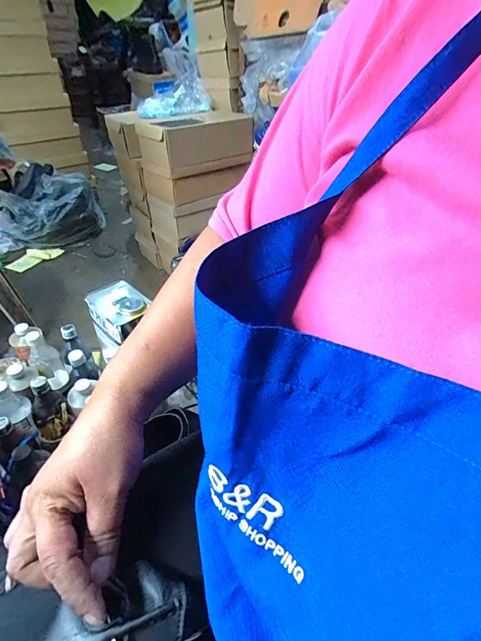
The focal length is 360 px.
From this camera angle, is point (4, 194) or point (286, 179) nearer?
point (286, 179)

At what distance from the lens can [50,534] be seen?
0.709ft

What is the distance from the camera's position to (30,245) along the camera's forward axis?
1.40 meters

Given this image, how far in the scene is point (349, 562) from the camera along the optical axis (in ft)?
0.47

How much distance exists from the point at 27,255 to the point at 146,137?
0.74m

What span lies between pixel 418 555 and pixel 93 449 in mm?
193

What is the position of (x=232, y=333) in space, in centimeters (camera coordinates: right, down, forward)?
(-0.3, 0.5, 13.4)

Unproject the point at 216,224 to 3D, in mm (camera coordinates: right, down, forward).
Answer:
(-22, -86, 321)

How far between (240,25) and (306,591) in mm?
1178

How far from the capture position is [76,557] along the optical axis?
21.6cm

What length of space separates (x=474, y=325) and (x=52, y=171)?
1.75 m

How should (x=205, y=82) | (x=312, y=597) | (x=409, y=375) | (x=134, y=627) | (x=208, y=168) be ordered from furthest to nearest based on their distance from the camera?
(x=205, y=82) > (x=208, y=168) > (x=134, y=627) > (x=312, y=597) > (x=409, y=375)

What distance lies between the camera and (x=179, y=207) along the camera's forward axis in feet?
3.47

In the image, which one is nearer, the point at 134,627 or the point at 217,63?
the point at 134,627

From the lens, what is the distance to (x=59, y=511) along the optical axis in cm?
22.2

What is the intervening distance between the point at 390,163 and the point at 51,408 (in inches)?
29.88

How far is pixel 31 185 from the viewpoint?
4.524ft

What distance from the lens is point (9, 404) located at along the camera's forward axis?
28.77 inches

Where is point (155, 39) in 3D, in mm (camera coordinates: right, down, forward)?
(-497, -1640, 2082)

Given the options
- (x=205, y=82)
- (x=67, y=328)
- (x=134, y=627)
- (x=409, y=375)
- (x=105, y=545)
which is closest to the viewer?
(x=409, y=375)

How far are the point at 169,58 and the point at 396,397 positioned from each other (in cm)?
234.3

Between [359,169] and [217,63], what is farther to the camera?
[217,63]

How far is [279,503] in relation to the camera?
0.543 feet
